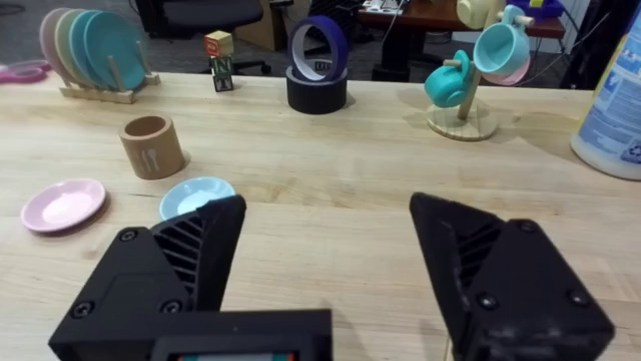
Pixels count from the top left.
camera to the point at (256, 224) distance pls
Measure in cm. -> 38.5 centimetres
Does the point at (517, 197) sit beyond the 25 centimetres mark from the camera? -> Yes
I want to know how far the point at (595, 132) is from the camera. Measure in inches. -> 17.5 inches
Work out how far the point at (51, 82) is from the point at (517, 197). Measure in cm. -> 75.1 centimetres
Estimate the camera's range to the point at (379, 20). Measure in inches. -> 51.7 inches
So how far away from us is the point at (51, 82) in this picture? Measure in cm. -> 63.6 centimetres
